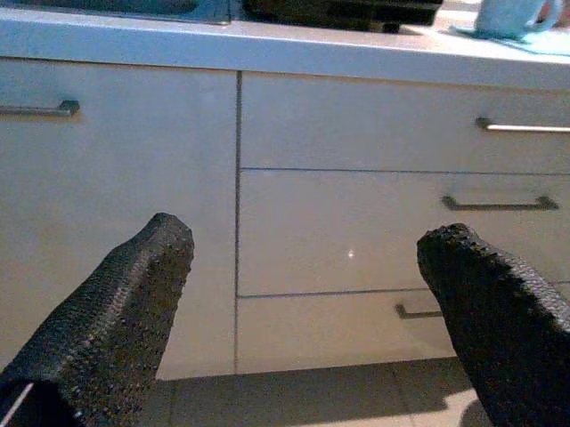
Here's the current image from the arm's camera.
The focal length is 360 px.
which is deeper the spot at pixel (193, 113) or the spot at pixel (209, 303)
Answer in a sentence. Between the spot at pixel (209, 303) and the spot at pixel (193, 113), the one that lies farther from the camera is the spot at pixel (209, 303).
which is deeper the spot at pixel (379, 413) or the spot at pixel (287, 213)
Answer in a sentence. Between the spot at pixel (287, 213) and the spot at pixel (379, 413), the one that lies farther from the camera is the spot at pixel (379, 413).
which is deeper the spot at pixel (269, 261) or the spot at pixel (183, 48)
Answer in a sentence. Between the spot at pixel (183, 48) and the spot at pixel (269, 261), the one that lies farther from the camera is the spot at pixel (269, 261).
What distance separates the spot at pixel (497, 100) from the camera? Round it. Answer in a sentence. The camera is separated from the spot at pixel (497, 100) by 18 inches.
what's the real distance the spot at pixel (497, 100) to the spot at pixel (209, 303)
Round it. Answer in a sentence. Between the spot at pixel (497, 100) and the spot at pixel (209, 303), the distance is 21 inches.
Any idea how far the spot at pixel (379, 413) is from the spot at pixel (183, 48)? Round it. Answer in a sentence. The distance separating the spot at pixel (379, 413) and the spot at pixel (183, 48) is roughly 34 inches.
